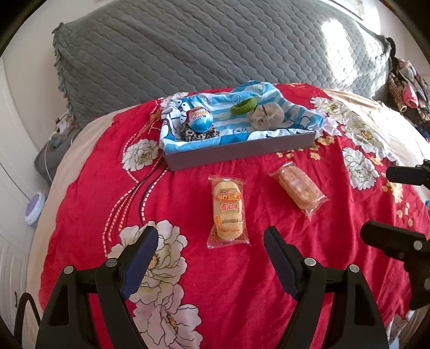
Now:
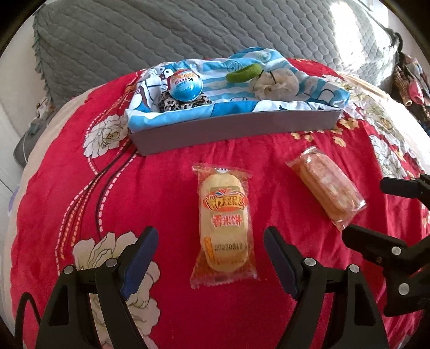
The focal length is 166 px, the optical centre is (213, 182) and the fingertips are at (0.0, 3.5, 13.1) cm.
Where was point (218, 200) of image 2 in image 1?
[224, 196]
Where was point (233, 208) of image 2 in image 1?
[233, 200]
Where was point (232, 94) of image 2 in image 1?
[234, 124]
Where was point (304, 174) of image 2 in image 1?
[281, 180]
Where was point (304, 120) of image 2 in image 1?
[285, 143]
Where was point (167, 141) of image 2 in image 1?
[189, 161]
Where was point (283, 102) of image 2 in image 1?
[269, 131]
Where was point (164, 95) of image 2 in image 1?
[184, 126]
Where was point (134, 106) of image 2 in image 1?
[164, 135]
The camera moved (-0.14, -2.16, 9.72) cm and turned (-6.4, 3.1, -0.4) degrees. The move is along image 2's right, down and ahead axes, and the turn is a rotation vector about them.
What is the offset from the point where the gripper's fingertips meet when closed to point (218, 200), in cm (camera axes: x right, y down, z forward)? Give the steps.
Match in image 1: (224, 196)
Lens distortion: small
With the camera's turn undone = (224, 196) rotated by (6.4, -3.1, 0.4) degrees = (215, 177)
Shift in y = 177 − 200 = -23 px
Pixels from centre = 177 − 182 = -5 px
Depth = (focal length × move down − pixels from centre × move ahead) / shift = (166 × (-2.16) − (-5) × 9.72) / (-23) = (-358.56 − (-48.6)) / (-23) = -309.96 / (-23) = 13.5 cm
Right of the camera = (x − centre x) × depth / focal length = (218 − 213) × 13.5 / 166 = 0.4 cm
Down from the camera = (y − centre y) × depth / focal length = (200 − 182) × 13.5 / 166 = 1.5 cm
Offset = (right, down, depth) − fingertips = (0.4, 1.5, 13.5) − (0.0, 3.5, 13.1) = (0.4, -2.0, 0.4) cm
Between the fingers? maybe
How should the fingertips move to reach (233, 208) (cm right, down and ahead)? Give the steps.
Match in image 1: (233, 200)
Lens distortion: small
With the camera's turn undone = (233, 200) rotated by (6.4, -3.1, 0.4) degrees = (224, 181)
Shift in y = 181 − 208 = -27 px
Pixels from centre = 181 − 182 = -1 px
Depth = (focal length × move down − pixels from centre × move ahead) / shift = (166 × (-2.16) − (-1) × 9.72) / (-27) = (-358.56 − (-9.72)) / (-27) = -348.84 / (-27) = 12.9 cm
Right of the camera = (x − centre x) × depth / focal length = (233 − 213) × 12.9 / 166 = 1.6 cm
Down from the camera = (y − centre y) × depth / focal length = (208 − 182) × 12.9 / 166 = 2.0 cm
Offset = (right, down, depth) − fingertips = (1.6, 2.0, 12.9) − (0.0, 3.5, 13.1) = (1.6, -1.5, -0.2) cm
Between the fingers? maybe
